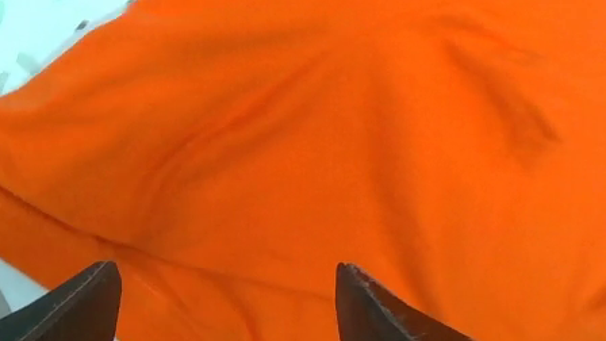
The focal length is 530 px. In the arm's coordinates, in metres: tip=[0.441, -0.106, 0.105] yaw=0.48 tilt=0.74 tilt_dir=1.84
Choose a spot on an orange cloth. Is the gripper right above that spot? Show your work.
Orange cloth: pixel (406, 76)
Going straight down, the gripper lands at: (195, 216)
Offset right in the image: about 0.103 m
Offset up in the image: about 0.065 m
Image right, in the arm's axes = (cos(yaw), sin(yaw)) = (cos(0.48), sin(0.48)) = (0.887, 0.462)
Image up, in the arm's axes = (-sin(yaw), cos(yaw)) = (-0.462, 0.887)
Move = offset right * image right + offset up * image up = 0.103 * (0.887, 0.462) + 0.065 * (-0.462, 0.887) = (0.061, 0.105) m
Target = tip + move = (0.441, -0.106) + (0.061, 0.105) = (0.502, -0.001) m
Length of the move = sqrt(0.061^2 + 0.105^2) = 0.121 m
Lined up (within 0.02 m)? 0.121 >= 0.02, so no
